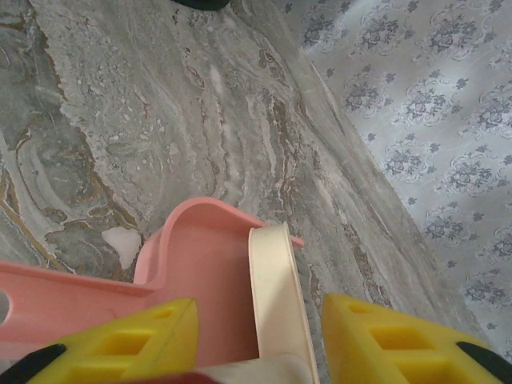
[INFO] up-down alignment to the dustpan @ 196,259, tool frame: down by 0.042 metres
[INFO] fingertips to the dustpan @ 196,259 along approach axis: 0.080 metres
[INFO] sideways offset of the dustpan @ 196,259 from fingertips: left by 0.036 metres
